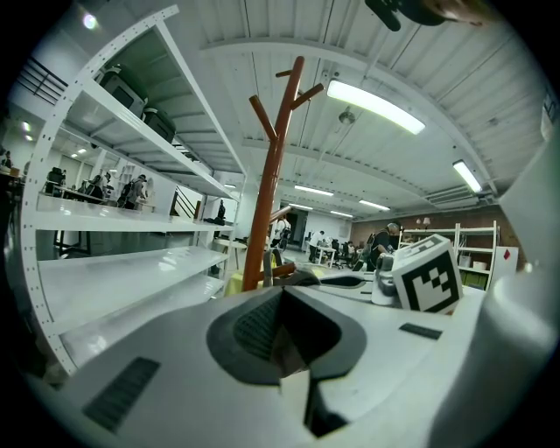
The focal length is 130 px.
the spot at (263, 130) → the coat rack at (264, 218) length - 2492 mm
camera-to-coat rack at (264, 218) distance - 241 mm
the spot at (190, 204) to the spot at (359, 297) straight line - 4664 mm
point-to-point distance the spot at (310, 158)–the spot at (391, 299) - 2739 mm
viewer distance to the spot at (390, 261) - 133 mm
